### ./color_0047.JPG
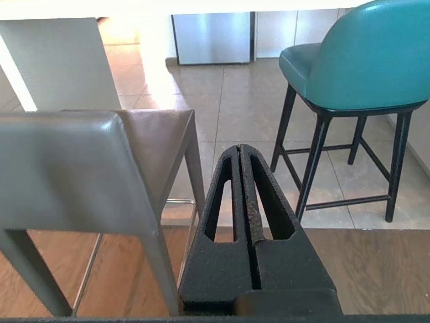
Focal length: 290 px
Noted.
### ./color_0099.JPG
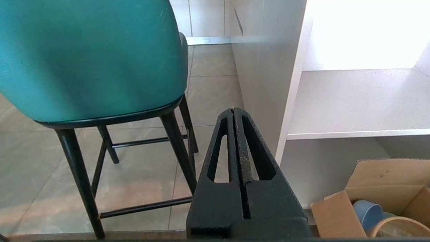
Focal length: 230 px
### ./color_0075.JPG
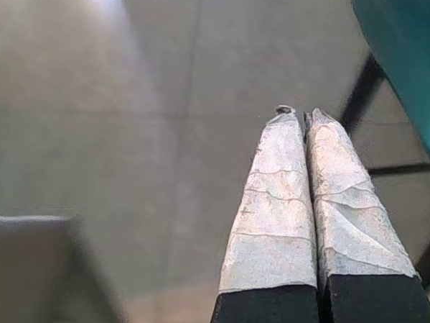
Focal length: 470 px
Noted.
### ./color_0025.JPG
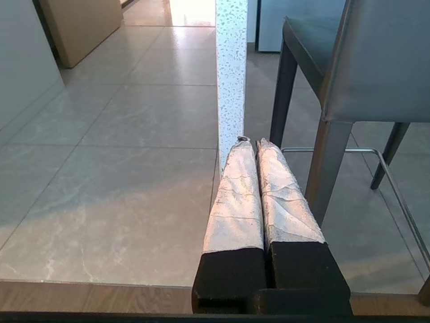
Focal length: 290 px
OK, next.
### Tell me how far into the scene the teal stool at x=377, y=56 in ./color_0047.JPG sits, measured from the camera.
711 mm

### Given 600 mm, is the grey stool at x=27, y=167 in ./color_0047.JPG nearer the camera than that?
yes

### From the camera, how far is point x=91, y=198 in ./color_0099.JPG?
720 mm

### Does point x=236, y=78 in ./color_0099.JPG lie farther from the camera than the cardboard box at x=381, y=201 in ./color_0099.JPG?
yes

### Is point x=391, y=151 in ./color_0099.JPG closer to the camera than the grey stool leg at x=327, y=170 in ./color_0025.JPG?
no

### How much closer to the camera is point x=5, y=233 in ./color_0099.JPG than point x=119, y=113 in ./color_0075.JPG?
394 mm

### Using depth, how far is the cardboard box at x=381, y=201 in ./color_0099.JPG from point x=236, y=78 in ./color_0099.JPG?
1229 mm

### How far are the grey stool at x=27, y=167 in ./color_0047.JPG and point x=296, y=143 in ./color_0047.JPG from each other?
1416 mm

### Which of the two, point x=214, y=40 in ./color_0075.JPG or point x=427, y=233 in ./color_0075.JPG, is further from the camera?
point x=214, y=40 in ./color_0075.JPG

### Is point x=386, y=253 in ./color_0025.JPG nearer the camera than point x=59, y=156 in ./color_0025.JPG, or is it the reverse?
point x=386, y=253 in ./color_0025.JPG

